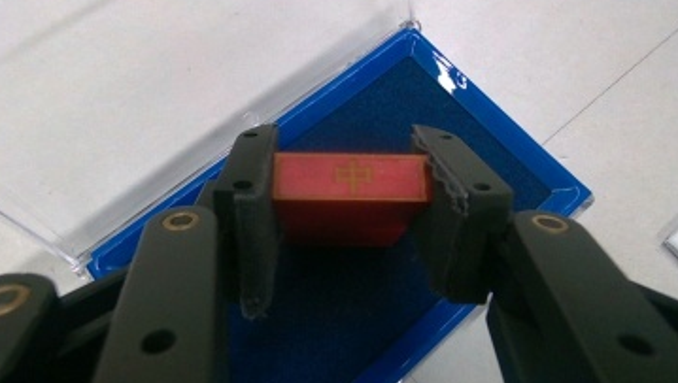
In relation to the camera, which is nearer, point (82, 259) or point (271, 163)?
point (271, 163)

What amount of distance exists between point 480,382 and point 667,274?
7.4 cm

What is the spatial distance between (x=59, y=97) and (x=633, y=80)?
0.22 metres

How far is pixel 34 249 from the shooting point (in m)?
0.13

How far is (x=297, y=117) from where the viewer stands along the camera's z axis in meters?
0.13

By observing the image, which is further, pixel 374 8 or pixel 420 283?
pixel 374 8

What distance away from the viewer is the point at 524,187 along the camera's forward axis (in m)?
0.13

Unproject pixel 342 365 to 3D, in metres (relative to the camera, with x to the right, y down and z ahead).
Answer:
(0.001, 0.048, 0.111)

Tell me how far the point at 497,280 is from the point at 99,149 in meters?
0.14

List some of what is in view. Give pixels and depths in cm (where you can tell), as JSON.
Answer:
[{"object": "blue case", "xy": [522, 166], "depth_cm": 13.5}, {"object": "red block", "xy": [350, 193]}]

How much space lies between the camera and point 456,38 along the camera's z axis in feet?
0.55

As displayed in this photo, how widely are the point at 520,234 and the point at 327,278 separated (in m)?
0.06

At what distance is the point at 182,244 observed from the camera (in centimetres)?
6.8

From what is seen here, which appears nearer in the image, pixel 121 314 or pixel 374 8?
pixel 121 314

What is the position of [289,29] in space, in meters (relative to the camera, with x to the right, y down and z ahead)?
(-0.020, -0.065, 0.164)

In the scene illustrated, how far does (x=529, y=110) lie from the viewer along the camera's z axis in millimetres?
159

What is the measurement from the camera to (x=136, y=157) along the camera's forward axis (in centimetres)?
14.2

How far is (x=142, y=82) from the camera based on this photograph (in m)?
0.15
